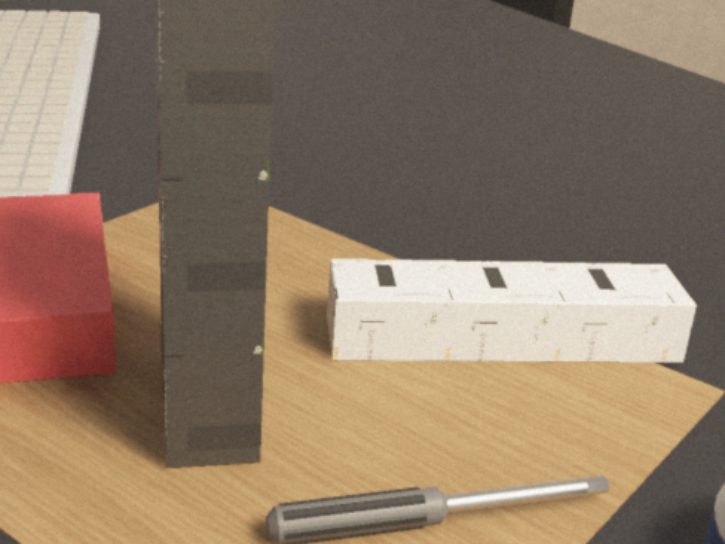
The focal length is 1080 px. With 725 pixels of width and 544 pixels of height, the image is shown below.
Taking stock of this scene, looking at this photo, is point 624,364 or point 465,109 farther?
point 465,109

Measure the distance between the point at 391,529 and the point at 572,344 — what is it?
0.536 ft

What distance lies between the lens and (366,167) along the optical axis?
75.4cm

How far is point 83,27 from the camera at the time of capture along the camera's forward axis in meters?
0.96

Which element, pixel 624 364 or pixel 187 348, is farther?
pixel 624 364

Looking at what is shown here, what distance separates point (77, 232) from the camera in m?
0.56

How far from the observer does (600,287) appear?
0.54 meters

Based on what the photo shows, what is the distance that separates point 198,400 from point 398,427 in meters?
0.10

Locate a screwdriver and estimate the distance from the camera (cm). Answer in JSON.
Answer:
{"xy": [404, 509], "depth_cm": 41.2}

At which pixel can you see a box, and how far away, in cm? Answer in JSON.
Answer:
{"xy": [24, 292], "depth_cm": 49.8}

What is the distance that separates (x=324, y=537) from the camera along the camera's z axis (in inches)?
16.01

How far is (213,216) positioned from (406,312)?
5.86 inches

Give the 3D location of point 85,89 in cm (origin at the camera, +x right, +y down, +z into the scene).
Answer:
(-21.2, -13.9, 82.3)

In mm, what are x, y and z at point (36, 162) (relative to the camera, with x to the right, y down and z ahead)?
(-205, -69, 678)

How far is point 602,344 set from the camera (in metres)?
0.54

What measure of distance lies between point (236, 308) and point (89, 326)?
10.5cm

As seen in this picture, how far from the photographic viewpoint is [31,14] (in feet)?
3.24

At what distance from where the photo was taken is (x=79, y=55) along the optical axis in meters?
0.89

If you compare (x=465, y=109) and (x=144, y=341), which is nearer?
(x=144, y=341)
